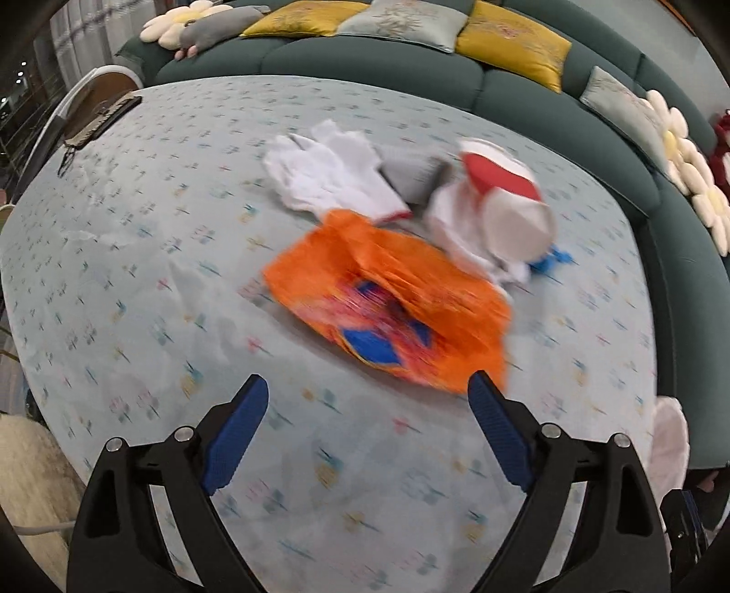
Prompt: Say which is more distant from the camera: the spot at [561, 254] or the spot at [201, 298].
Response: the spot at [561, 254]

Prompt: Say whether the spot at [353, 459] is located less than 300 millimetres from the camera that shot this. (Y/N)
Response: Y

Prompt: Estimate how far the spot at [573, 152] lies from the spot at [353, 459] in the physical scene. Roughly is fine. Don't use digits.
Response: eight hundred eighty-four millimetres

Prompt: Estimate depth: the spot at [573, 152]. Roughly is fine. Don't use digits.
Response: five hundred fifty-five millimetres

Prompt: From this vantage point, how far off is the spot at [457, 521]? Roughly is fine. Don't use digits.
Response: one hundred eighteen millimetres

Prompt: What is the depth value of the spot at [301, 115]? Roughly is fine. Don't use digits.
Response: two hundred ninety-two millimetres

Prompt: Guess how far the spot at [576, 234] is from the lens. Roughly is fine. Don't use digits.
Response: two hundred thirty-two millimetres

